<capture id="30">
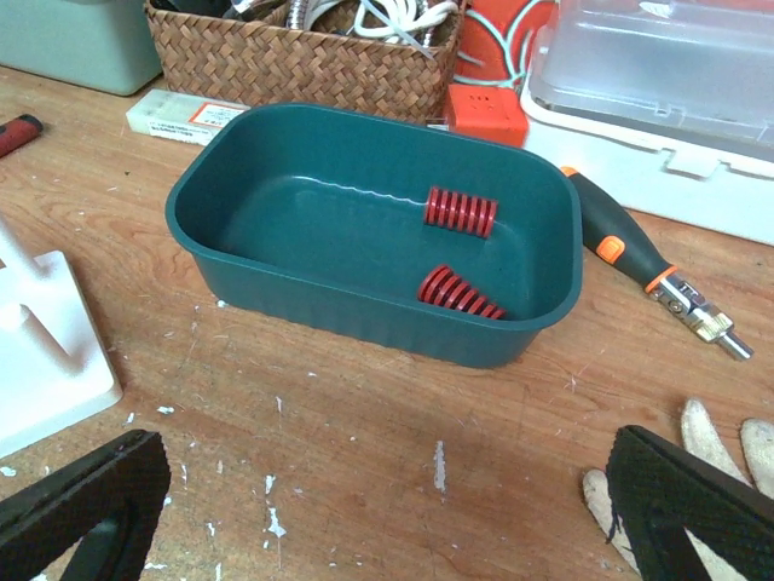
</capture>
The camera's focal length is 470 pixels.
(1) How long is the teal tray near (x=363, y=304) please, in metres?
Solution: Around 0.24 m, longest side.
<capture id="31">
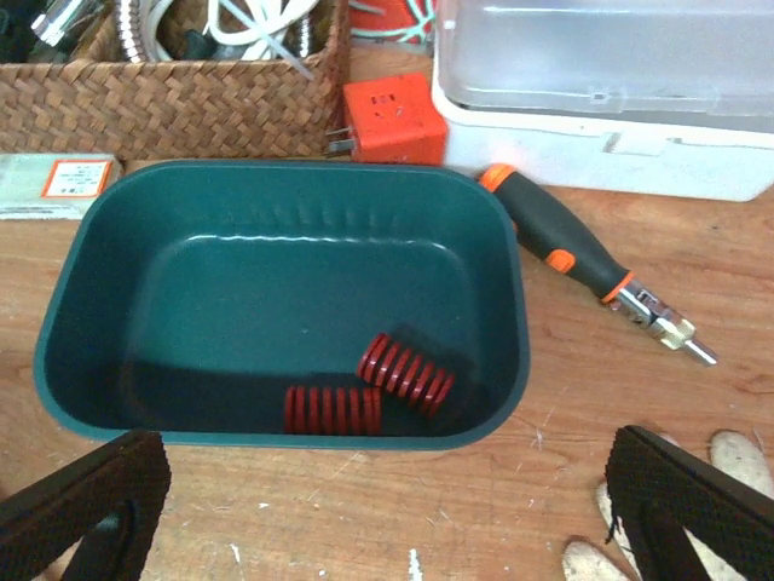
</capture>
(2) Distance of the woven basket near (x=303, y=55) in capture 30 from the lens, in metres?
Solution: Close to 0.39 m.
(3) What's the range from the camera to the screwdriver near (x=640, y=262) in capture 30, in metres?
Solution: Estimated at 0.34 m.
